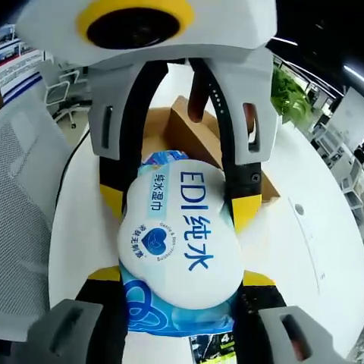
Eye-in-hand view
- depth of the wet wipes pack at (179,231) (centimetres): 8.7
- the brown shoe box at (184,129) z distance from camera (centimetres): 33.3
- measured depth of the white table at (309,228) (centimetres): 33.8
